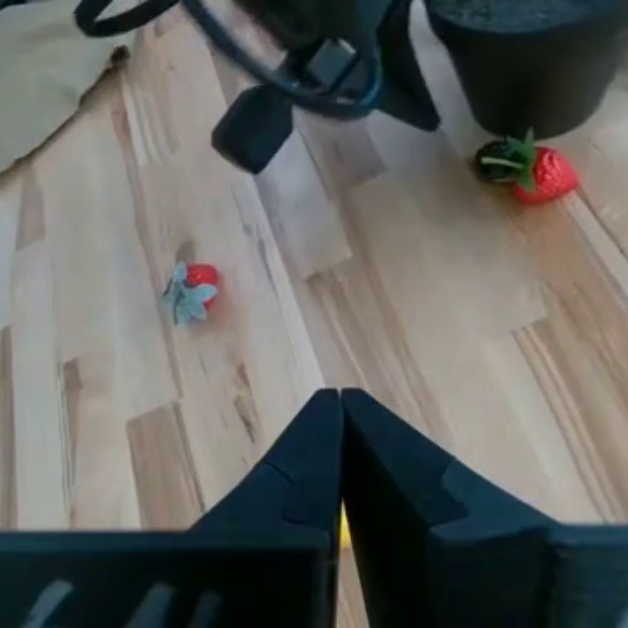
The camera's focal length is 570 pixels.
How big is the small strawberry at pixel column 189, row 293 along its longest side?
Around 0.044 m.
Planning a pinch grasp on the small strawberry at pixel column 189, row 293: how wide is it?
Around 0.030 m.
